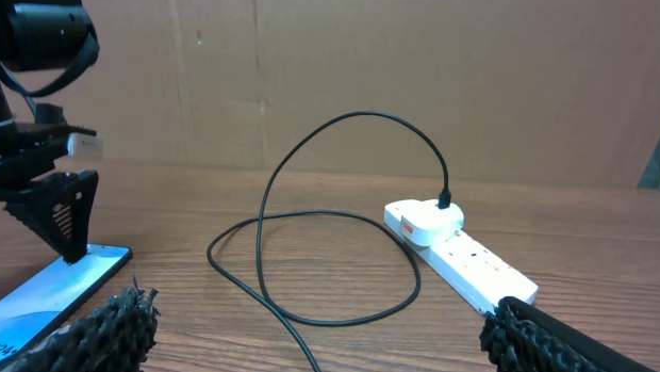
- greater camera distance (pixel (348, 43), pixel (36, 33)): Pixel (348, 43).
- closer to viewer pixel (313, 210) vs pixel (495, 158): Pixel (313, 210).
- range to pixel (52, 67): 28.3 cm.
